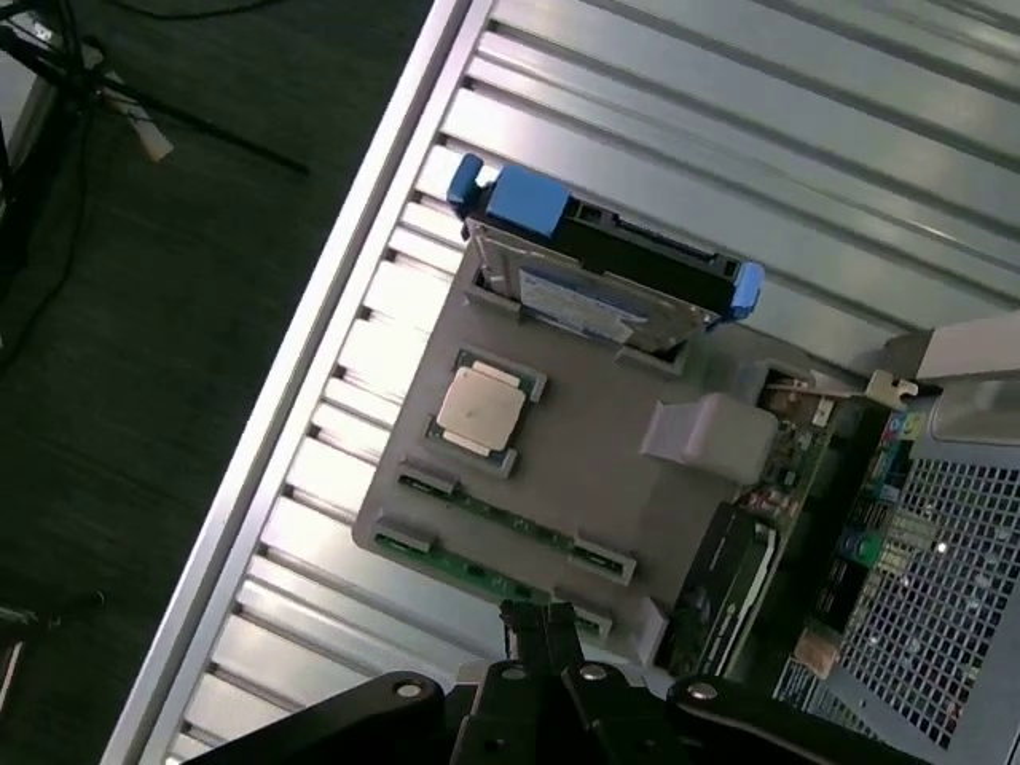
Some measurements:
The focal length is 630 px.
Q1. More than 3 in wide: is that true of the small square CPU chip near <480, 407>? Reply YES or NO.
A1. NO

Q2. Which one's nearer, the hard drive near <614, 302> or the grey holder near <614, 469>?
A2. the hard drive

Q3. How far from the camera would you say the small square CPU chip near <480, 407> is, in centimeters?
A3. 36.3 cm

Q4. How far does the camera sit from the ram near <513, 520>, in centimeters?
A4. 36.2 cm

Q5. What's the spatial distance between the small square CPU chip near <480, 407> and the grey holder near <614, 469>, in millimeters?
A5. 87 mm

